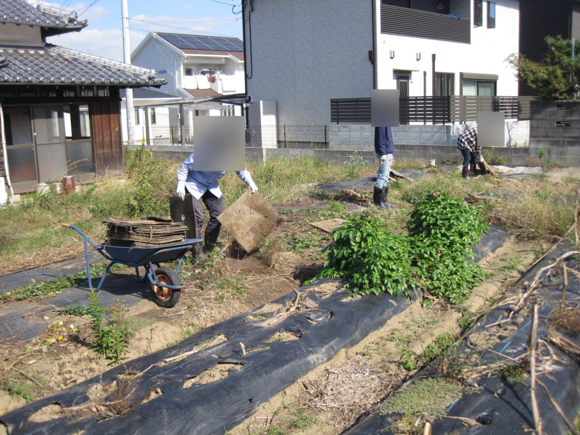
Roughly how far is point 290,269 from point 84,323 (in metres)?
2.18

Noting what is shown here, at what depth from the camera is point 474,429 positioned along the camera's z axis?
8.66 ft

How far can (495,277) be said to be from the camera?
5.21 meters

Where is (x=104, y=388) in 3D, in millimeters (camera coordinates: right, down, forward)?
(-1131, 1042, 3008)

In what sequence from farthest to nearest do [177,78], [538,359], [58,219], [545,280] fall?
[177,78], [58,219], [545,280], [538,359]

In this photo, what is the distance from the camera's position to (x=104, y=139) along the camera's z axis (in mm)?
11641

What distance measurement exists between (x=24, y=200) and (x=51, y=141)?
7.18 feet

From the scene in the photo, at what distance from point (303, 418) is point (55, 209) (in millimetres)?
7055

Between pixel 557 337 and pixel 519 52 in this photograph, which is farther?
pixel 519 52

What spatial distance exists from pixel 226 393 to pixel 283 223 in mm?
4360

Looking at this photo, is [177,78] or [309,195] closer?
[309,195]

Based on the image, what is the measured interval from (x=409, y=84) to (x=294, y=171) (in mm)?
8380

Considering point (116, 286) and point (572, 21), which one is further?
point (572, 21)

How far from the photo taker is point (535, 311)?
3176 millimetres

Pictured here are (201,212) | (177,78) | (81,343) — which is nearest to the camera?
(81,343)

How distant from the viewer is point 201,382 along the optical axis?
311 centimetres

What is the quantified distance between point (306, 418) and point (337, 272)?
5.76 ft

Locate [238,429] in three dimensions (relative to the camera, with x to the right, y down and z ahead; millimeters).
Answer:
(-308, 1259, 2936)

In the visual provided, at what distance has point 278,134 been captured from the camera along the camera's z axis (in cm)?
1892

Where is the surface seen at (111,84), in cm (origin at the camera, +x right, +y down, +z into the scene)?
(-390, -292, 1080)

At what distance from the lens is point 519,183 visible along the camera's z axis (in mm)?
9227

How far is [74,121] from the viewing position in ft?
36.7

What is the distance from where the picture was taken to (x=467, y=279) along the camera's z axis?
4.86 metres
